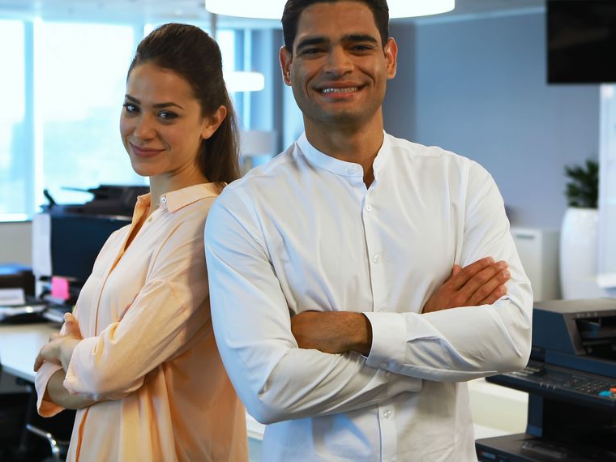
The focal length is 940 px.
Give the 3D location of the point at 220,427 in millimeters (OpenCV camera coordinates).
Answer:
(-175, 395, 1878)

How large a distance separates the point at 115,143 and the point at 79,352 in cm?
1019

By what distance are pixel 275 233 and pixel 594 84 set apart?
26.9ft

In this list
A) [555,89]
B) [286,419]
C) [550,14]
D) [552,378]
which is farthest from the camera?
[555,89]

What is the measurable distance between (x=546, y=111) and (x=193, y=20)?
13.9ft

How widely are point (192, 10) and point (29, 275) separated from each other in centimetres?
414

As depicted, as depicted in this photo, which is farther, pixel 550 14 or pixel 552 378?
pixel 550 14

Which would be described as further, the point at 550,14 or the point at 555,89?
the point at 555,89

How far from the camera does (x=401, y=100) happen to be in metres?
11.6

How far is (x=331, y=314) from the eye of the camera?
1623 millimetres

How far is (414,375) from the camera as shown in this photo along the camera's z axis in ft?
5.30

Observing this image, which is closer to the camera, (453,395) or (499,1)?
(453,395)

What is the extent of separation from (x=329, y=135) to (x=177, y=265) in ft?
1.25

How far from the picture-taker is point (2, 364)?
3.40 metres

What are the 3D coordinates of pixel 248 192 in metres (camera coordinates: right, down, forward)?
(-0.11, -0.07, 1.70)

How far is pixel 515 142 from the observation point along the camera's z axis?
1062 cm

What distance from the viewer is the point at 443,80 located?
11.2 meters

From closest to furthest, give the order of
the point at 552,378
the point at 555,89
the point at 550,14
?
the point at 552,378
the point at 550,14
the point at 555,89

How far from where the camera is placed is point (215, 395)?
187 centimetres

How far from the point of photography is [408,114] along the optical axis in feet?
38.0

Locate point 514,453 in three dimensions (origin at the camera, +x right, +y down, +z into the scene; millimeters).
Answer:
(494, 533, 2247)

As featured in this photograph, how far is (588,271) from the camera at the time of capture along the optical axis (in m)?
9.16

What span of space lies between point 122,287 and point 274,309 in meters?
0.39
